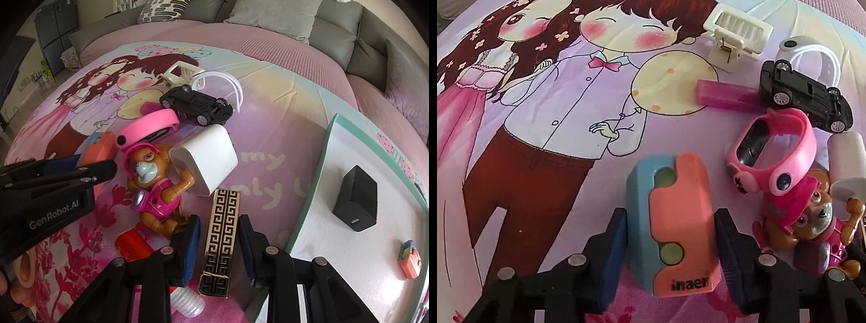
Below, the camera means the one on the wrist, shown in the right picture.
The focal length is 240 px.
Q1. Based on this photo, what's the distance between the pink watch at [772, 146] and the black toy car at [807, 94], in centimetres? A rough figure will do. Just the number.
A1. 4

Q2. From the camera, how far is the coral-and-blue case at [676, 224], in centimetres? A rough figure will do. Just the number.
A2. 11

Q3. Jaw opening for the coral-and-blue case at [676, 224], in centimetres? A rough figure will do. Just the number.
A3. 4

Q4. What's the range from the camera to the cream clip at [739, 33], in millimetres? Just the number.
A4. 172

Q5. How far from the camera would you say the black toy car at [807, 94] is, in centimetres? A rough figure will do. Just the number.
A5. 13

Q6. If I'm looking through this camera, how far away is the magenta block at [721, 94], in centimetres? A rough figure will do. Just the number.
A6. 16

